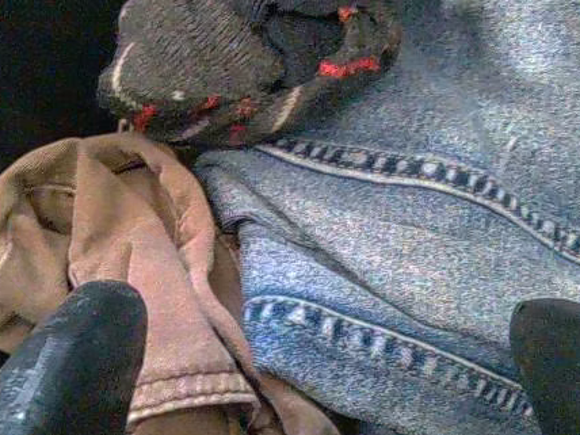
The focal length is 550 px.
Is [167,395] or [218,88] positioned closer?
[167,395]

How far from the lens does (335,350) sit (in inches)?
5.53

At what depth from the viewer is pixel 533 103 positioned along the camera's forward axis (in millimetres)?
176

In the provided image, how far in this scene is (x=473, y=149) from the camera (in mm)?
175

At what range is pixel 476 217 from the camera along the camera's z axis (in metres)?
0.16

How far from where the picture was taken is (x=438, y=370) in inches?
5.69

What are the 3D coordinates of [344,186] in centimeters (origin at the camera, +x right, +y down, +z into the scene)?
(1.7, -0.9, 17.0)

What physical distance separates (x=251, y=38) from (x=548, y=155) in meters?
0.10

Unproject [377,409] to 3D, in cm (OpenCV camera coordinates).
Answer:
(2.3, 5.0, 14.1)

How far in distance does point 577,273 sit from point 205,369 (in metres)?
0.11

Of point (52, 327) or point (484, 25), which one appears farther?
point (484, 25)

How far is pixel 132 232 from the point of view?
6.22 inches

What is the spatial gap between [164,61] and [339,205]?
6.5 centimetres

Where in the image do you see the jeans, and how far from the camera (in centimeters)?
[489,206], 16.6 centimeters

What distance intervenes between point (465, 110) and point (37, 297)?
142mm

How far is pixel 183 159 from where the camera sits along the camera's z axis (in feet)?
0.62

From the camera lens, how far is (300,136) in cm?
18.3

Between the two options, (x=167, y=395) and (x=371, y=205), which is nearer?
(x=167, y=395)
